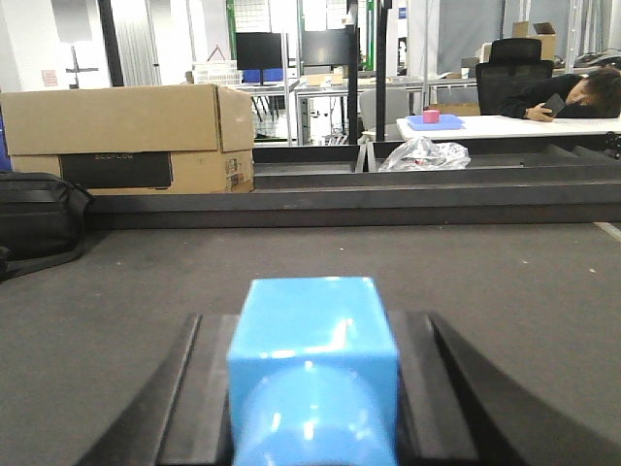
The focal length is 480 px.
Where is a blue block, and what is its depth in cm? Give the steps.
Position in the image: (313, 354)
Edges: (229, 371), (397, 371)
Span in the image = 397 - 229 = 168 px
True span ≈ 2.8 cm
Distance from the camera = focal length × true span / span in the image = 480 × 2.8 / 168 = 8.0 cm
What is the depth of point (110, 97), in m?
0.953
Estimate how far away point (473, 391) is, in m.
0.080
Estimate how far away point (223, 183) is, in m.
0.986
